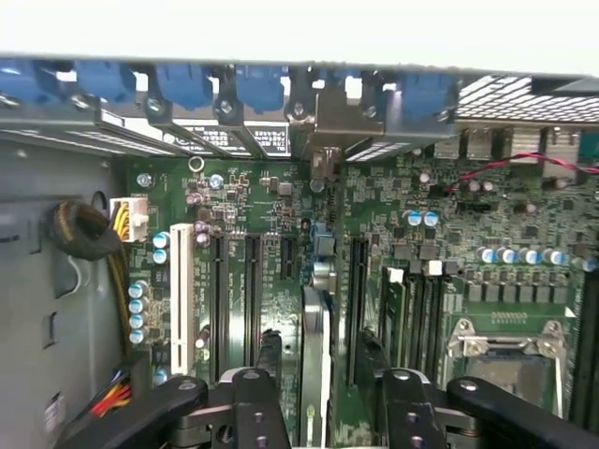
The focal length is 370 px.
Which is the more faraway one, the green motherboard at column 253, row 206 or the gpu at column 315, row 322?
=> the green motherboard
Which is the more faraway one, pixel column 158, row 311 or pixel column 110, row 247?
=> pixel column 158, row 311
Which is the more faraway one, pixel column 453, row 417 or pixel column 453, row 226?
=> pixel column 453, row 226
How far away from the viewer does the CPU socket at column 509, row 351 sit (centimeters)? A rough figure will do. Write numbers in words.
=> twenty-two centimetres
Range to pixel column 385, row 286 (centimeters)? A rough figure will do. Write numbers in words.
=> twenty-two centimetres
